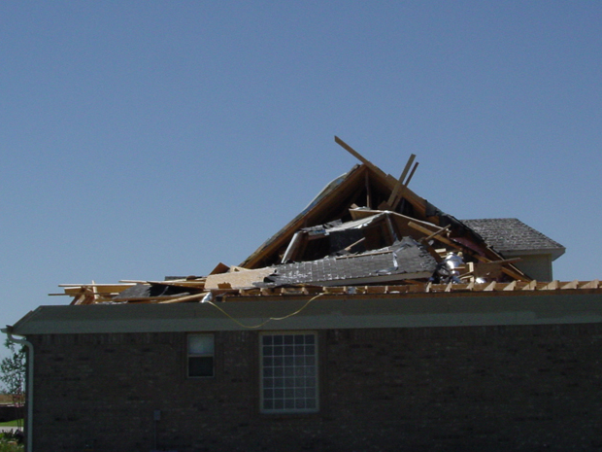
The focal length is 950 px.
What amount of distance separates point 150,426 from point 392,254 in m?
6.37

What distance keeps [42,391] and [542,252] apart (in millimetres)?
16325

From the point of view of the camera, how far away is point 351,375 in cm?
1860

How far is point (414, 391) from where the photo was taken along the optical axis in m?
18.6

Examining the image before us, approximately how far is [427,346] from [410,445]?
1919 millimetres

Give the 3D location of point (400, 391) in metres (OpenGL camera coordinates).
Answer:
(1.94, -3.21, -18.55)

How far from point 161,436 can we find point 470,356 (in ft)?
20.3

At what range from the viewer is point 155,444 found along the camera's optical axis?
18744 millimetres

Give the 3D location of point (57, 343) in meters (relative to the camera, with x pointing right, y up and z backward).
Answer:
(-4.80, -2.31, -19.14)

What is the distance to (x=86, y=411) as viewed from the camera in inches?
745

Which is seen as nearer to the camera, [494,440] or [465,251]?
[494,440]

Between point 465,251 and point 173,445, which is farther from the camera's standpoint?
point 465,251

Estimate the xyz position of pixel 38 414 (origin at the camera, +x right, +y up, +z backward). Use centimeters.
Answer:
(-513, -367, -1905)

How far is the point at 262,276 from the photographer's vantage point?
2098 cm

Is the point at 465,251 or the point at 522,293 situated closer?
the point at 522,293

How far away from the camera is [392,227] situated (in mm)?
24224

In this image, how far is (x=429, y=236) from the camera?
2288cm

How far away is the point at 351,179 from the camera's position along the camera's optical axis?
2635 cm

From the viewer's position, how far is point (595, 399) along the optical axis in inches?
727

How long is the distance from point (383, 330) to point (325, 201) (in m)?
7.95

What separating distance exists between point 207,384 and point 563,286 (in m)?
7.31
